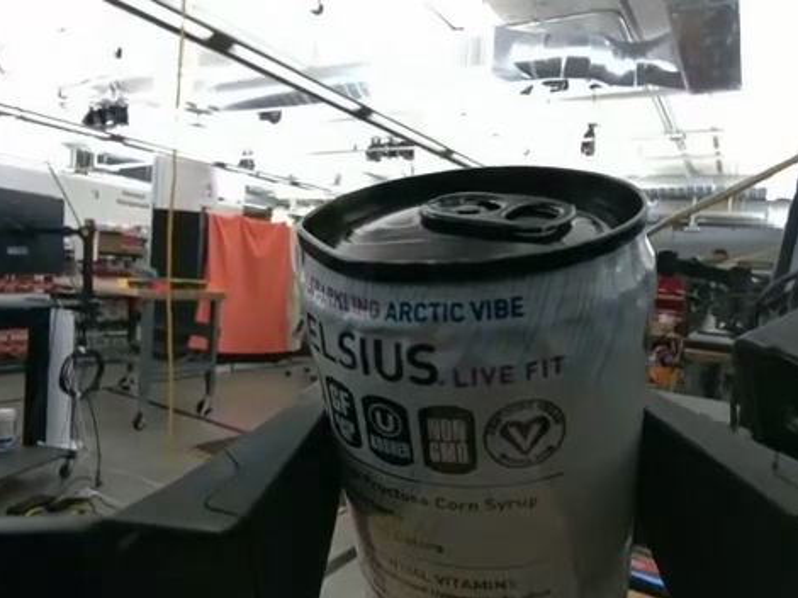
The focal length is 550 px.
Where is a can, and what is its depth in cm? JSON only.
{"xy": [479, 391], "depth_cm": 6.9}
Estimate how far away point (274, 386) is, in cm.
501.0
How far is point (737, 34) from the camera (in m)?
3.06
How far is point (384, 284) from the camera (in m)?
0.07
